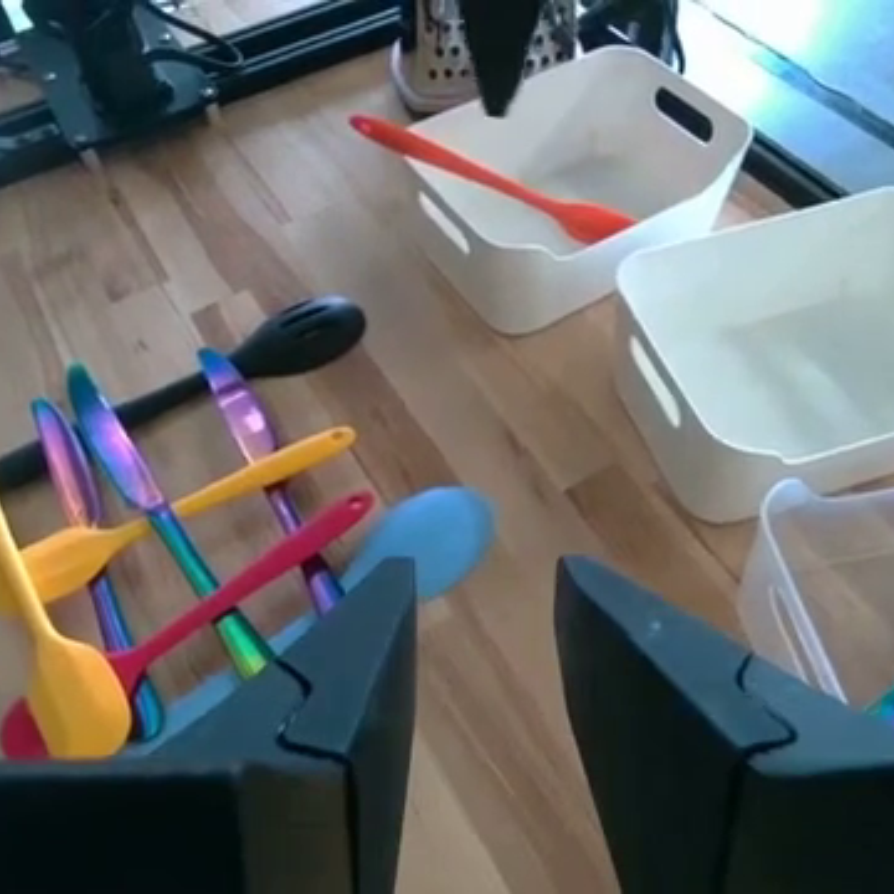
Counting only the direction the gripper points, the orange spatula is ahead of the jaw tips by 43.2 cm.
